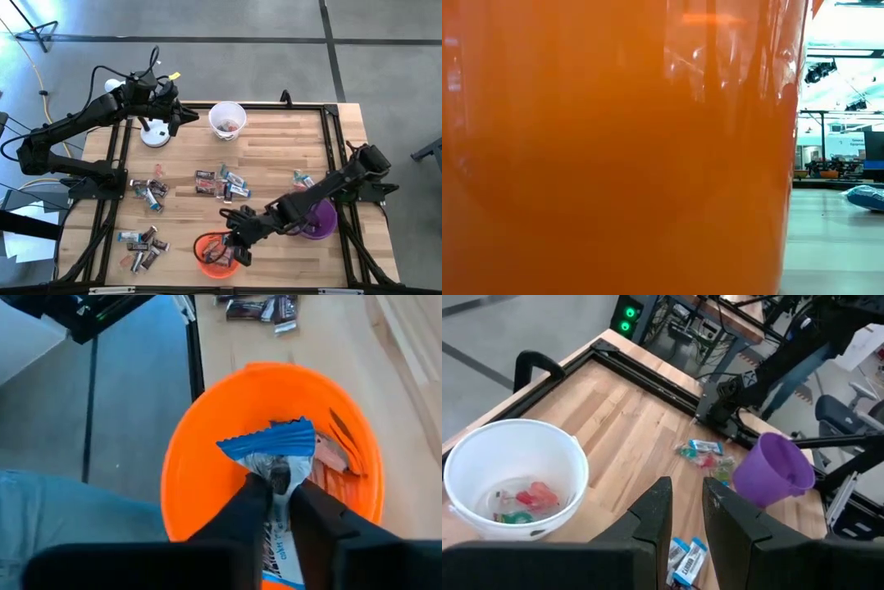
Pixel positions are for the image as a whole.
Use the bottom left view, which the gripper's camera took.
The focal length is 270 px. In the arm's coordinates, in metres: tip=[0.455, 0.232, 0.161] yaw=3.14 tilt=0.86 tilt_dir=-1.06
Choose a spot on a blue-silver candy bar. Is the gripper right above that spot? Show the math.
Blue-silver candy bar: at (272, 449)
Where the gripper would land: (279, 485)
Error right in the picture ≈ 0.004 m
Error up in the picture ≈ 0.011 m
Picture right, in the arm's axes = (cos(yaw), sin(yaw)) = (cos(3.14), sin(3.14)) = (-1.000, 0.002)
Picture up, in the arm's axes = (-sin(yaw), cos(yaw)) = (-0.002, -1.000)
Move = error right · picture right + error up · picture up = 0.004 · (-1.000, 0.002) + 0.011 · (-0.002, -1.000) = (-0.004, -0.011) m
Target = tip + move = (0.455, 0.232) + (-0.004, -0.011) = (0.451, 0.221) m
Length of the move = √((-0.004)² + (-0.011)²) = 0.012 m
Lined up (within 0.02 m)? 0.012 < 0.02, so yes
